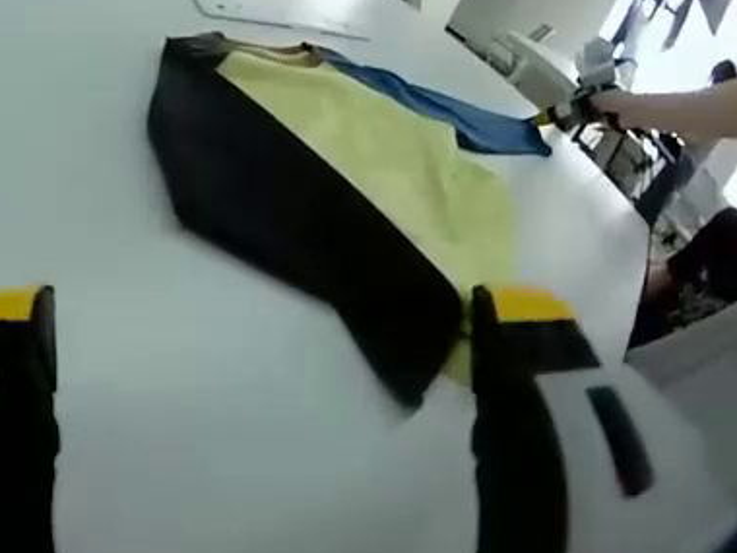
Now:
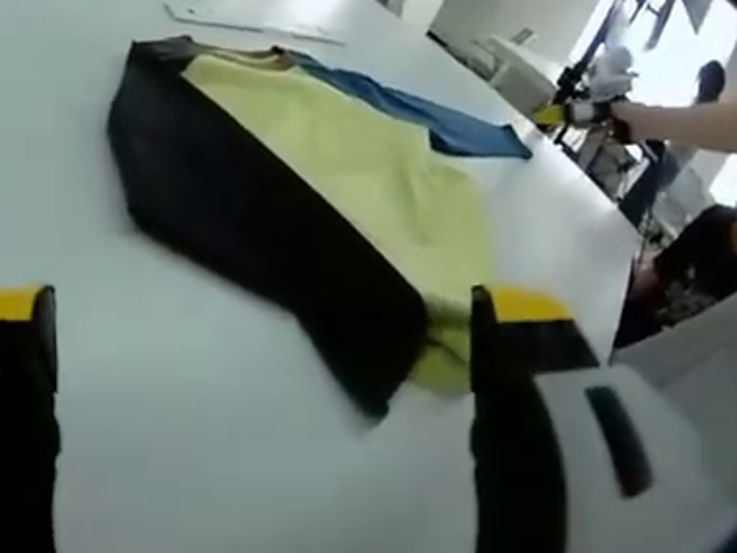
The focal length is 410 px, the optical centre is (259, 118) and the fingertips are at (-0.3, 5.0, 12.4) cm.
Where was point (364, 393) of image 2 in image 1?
[401, 385]
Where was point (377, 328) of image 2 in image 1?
[415, 323]
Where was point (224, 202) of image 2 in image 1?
[266, 200]
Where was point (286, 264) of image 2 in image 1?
[326, 261]
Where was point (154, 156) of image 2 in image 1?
[194, 153]
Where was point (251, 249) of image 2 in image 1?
[293, 246]
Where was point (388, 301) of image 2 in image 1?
[426, 297]
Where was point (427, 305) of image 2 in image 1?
[462, 300]
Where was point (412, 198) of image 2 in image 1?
[442, 196]
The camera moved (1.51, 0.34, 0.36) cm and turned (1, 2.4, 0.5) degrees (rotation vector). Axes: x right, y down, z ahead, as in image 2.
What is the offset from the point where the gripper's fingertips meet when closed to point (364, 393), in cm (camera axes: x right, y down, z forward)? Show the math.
In image 1: (401, 385)
Lens distortion: too large to triangulate
Depth by eye ≈ 17.2 cm
Right of the camera ≈ 5.5 cm
Down from the camera ≈ 14.2 cm
Offset = (right, down, depth) - fingertips = (5.5, 14.2, 17.2) - (-0.3, 5.0, 12.4) = (5.8, 9.2, 4.8) cm
Between the fingers? no
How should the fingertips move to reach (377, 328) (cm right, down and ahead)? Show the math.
In image 1: (415, 323)
Lens distortion: too large to triangulate
Depth by eye ≈ 18.9 cm
Right of the camera ≈ 6.2 cm
Down from the camera ≈ 11.1 cm
Offset = (right, down, depth) - fingertips = (6.2, 11.1, 18.9) - (-0.3, 5.0, 12.4) = (6.5, 6.1, 6.5) cm
Between the fingers? no
